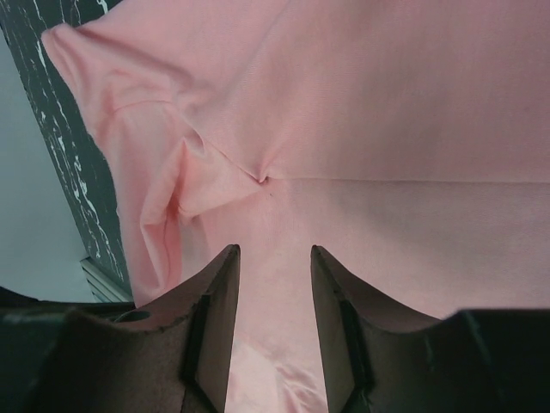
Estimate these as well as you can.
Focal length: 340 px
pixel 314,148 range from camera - 7 in
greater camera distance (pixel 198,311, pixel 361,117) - Pixel 361,117
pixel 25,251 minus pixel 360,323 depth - 19 in
